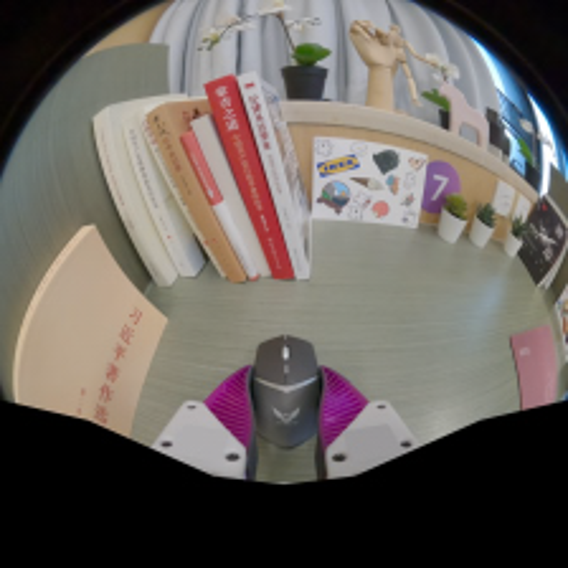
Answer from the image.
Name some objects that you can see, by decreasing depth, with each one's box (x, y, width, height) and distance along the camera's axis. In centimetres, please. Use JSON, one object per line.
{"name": "sticker sheet", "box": [312, 137, 117, 91], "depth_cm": 33.7}
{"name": "purple round card", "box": [421, 162, 41, 51], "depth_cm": 30.9}
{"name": "small potted plant", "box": [439, 193, 28, 50], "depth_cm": 30.8}
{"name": "white book", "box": [122, 112, 83, 164], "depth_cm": 22.6}
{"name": "white book", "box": [94, 99, 84, 188], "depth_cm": 18.1}
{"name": "white book", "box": [238, 71, 74, 208], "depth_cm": 16.7}
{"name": "white book", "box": [193, 114, 78, 162], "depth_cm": 15.3}
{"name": "red book", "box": [205, 76, 89, 203], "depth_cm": 14.8}
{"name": "brown book", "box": [147, 99, 99, 182], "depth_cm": 14.1}

